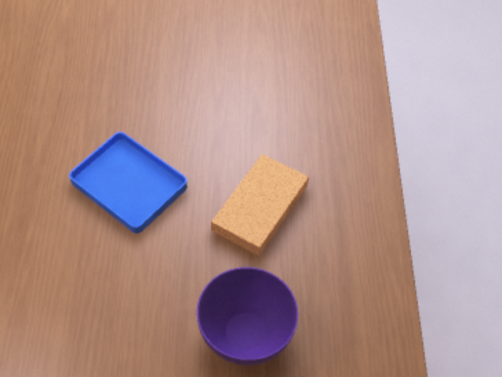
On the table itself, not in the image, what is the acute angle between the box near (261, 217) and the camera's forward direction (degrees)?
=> 28 deg.
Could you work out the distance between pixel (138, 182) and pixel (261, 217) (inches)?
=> 7.5 in.
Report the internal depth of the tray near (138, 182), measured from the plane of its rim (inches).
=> 0.6 in.
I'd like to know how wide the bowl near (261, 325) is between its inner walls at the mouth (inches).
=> 4.7 in.
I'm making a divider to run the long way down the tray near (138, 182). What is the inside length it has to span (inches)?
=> 5.4 in.
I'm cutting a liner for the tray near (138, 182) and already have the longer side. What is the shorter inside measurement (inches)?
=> 4.2 in.
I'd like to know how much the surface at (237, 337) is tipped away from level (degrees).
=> 1 deg.
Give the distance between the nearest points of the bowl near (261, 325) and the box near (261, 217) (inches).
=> 2.2 in.
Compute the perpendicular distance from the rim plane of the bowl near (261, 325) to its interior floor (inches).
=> 2.3 in.
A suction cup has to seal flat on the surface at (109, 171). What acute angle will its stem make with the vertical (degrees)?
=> 0 deg.
